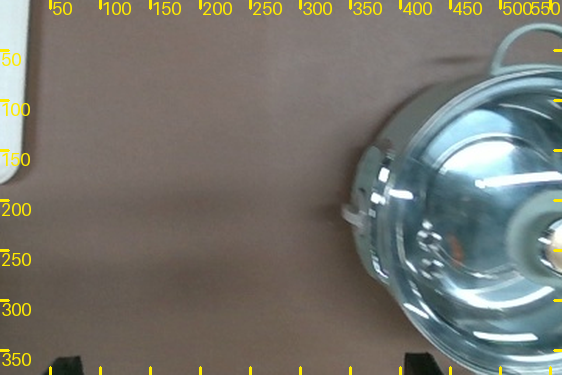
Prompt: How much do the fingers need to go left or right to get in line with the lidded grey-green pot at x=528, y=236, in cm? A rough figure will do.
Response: Right: 18 cm

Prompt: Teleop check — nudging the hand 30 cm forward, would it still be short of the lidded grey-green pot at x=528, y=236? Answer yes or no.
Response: No

